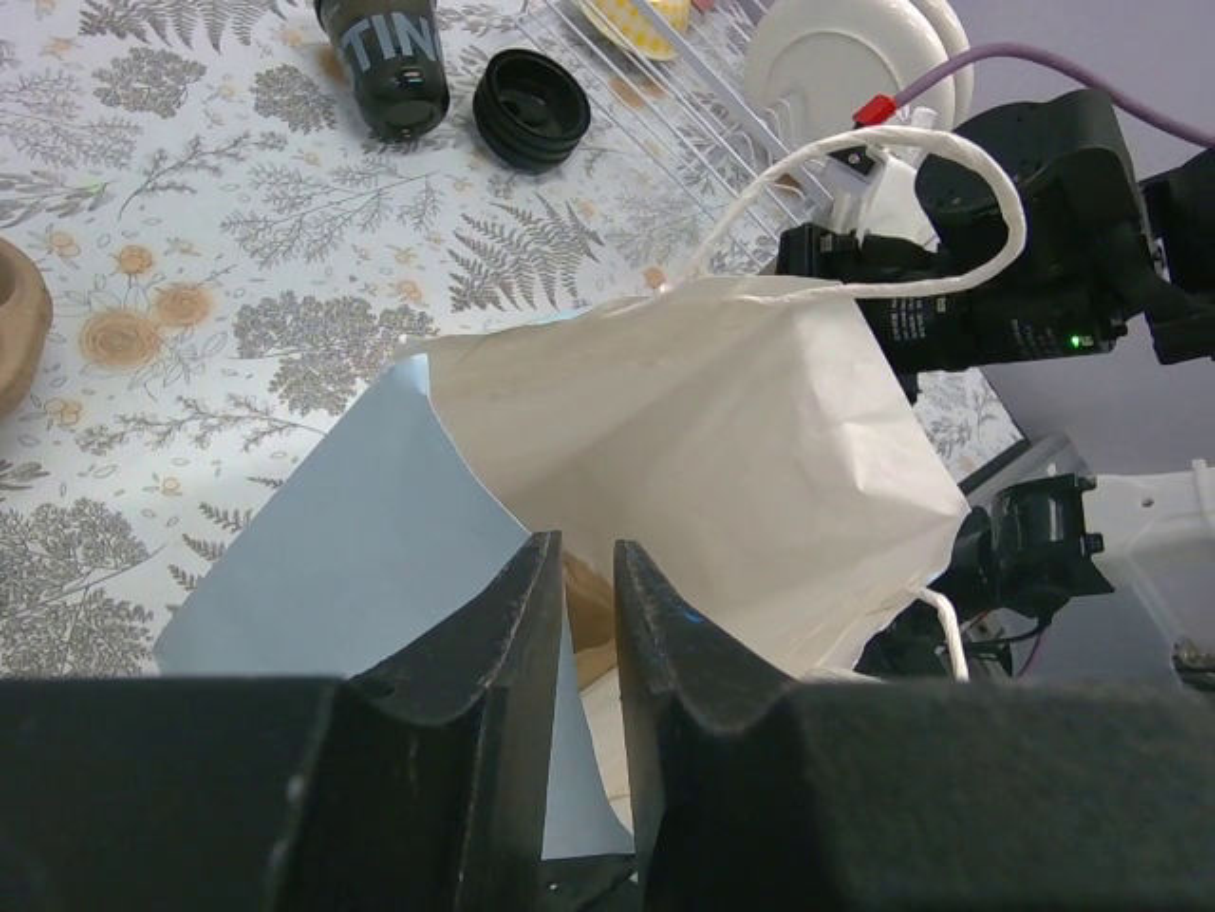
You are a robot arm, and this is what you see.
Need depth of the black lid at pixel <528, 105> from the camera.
59.4 centimetres

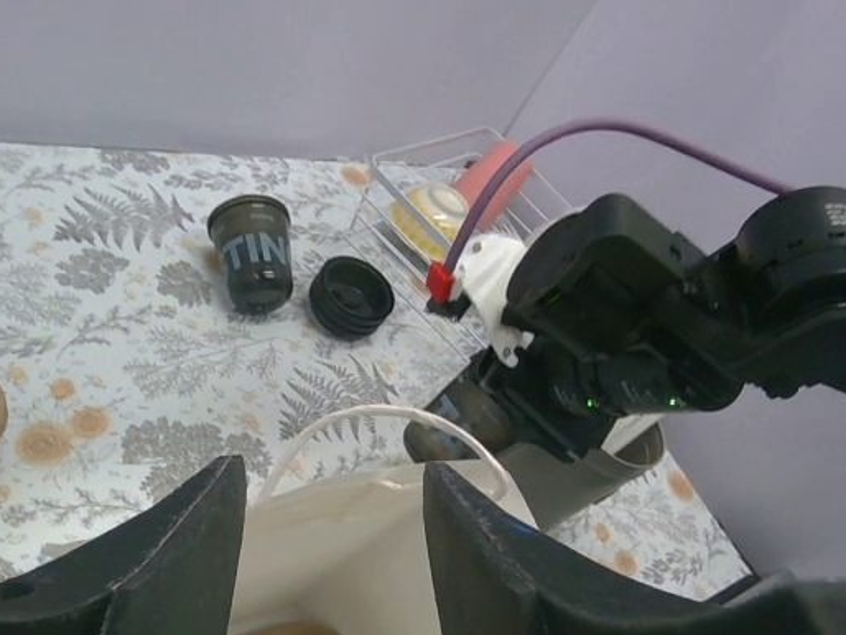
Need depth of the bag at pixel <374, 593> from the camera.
41.9 centimetres

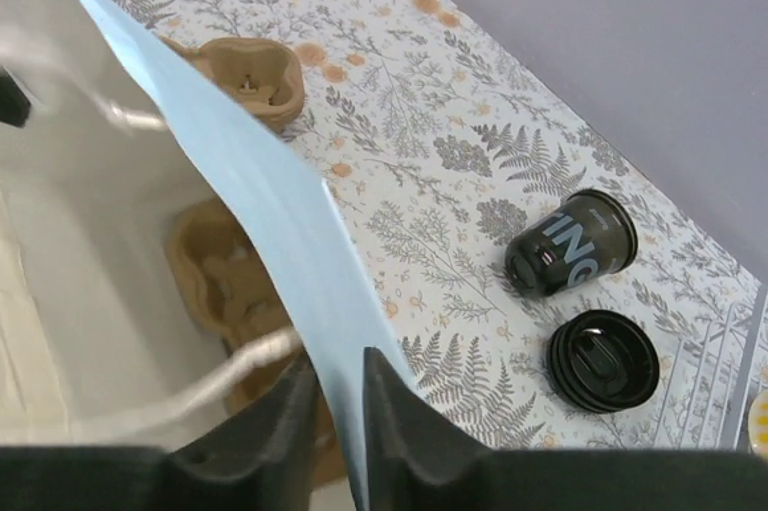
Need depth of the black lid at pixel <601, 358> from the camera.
46.7 centimetres

